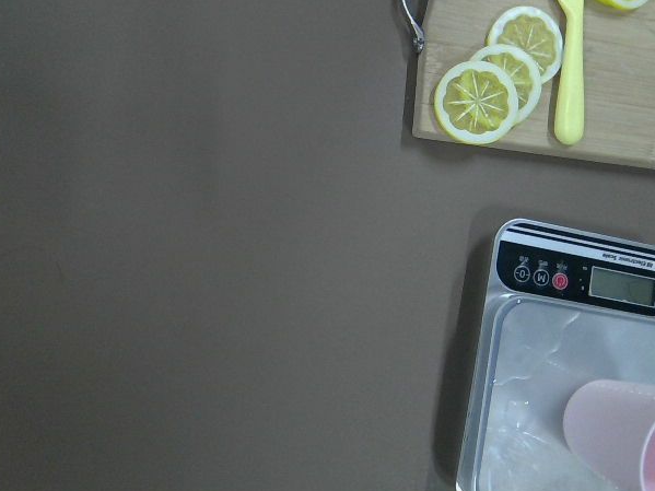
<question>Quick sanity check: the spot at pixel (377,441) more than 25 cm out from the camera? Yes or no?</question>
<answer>Yes</answer>
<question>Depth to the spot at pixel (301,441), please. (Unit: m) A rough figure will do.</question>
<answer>Around 0.35 m</answer>
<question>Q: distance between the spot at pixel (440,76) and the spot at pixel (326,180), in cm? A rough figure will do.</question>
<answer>Around 11 cm</answer>
